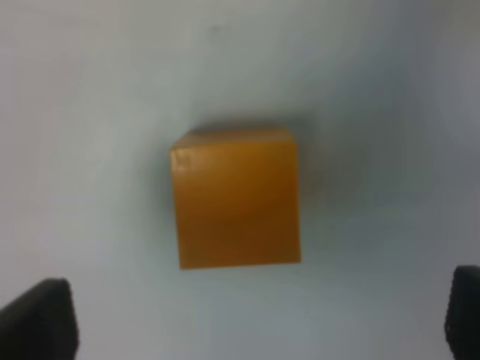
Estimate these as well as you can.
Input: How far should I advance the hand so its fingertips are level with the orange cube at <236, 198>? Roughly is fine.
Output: 3 centimetres
